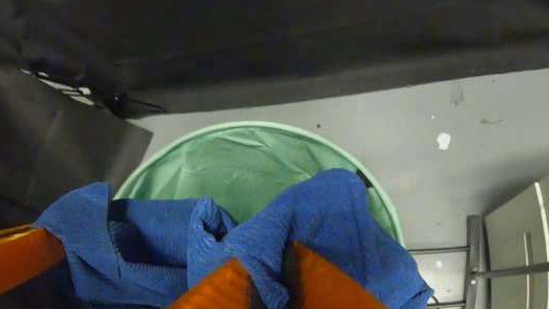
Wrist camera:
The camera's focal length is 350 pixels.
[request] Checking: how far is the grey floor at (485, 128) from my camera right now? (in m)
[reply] It's about 0.823 m away.
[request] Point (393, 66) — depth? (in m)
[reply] The depth is 0.927 m.
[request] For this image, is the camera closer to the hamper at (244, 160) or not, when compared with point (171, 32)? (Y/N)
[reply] Y
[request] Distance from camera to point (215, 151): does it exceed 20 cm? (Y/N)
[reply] Y
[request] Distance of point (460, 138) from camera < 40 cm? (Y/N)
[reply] N
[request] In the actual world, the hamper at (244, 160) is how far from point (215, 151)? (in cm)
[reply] They're about 5.5 cm apart.
